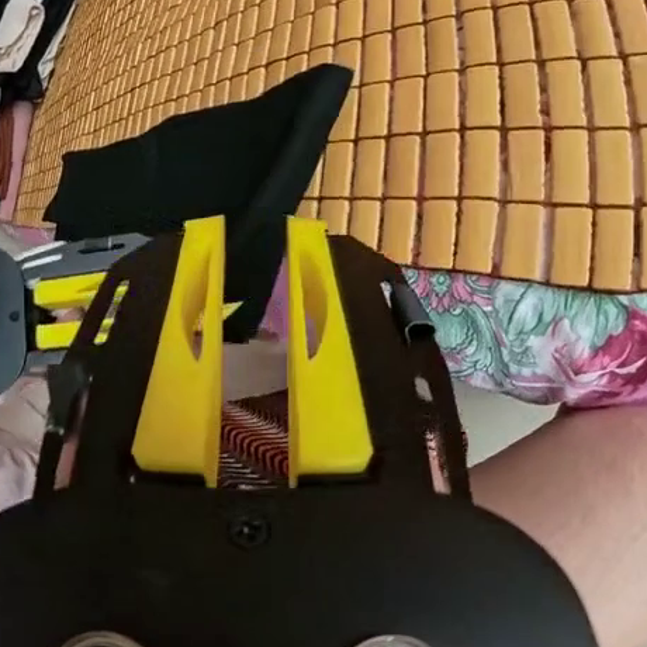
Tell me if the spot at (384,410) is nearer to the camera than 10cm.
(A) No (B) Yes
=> B
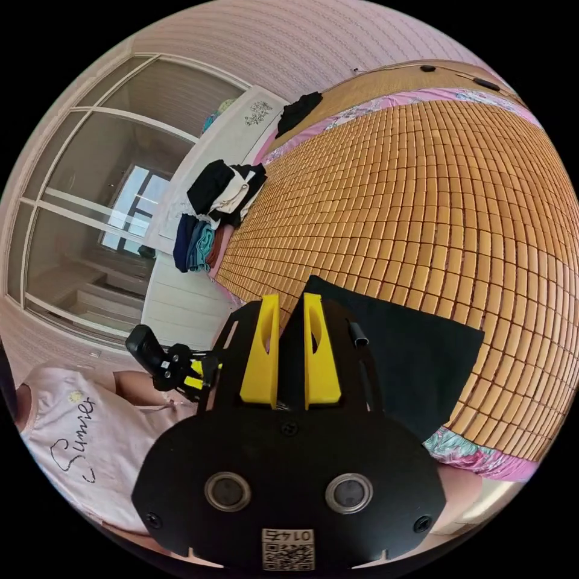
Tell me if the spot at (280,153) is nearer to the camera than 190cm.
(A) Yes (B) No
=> A
